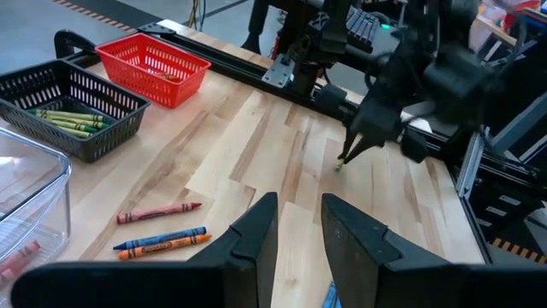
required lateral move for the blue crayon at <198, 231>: left
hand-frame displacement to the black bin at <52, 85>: left 12.9 inches, up 0.7 inches, forward 11.9 inches
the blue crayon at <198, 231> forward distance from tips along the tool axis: 6.5 inches
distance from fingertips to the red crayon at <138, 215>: 10.2 inches
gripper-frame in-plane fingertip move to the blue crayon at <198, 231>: left 3.8 inches, down 5.1 inches
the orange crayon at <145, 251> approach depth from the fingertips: 5.2 inches
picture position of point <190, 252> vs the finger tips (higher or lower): lower
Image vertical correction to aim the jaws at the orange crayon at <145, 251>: down
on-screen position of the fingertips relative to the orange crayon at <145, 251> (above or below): above
